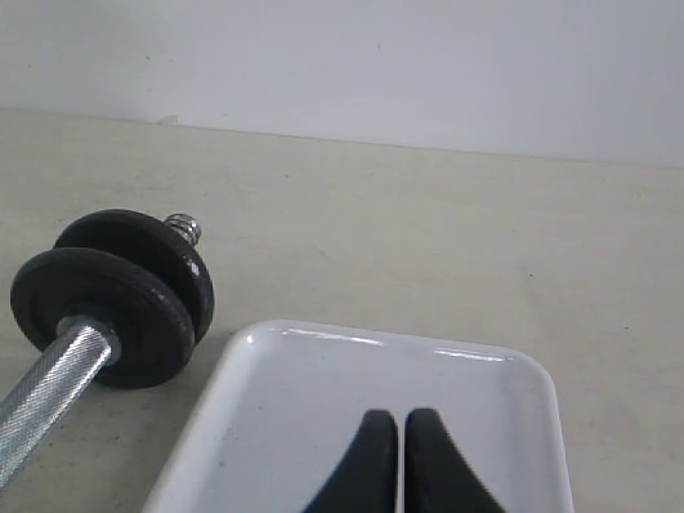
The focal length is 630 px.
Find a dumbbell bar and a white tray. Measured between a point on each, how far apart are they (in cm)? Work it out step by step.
Dumbbell bar: pixel (121, 295), depth ≈ 30.9 cm
White tray: pixel (293, 387), depth ≈ 37.1 cm
Offset in the image plane ≈ 9.0 cm
Depth offset = 37.1 - 30.9 = 6.2 cm
Total distance = √(offset in the image plane² + depth offset²) = √(9.0² + 6.2²) = 10.9 cm
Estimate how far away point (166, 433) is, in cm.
33.7
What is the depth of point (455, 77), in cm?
62.6
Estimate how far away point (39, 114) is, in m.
0.659
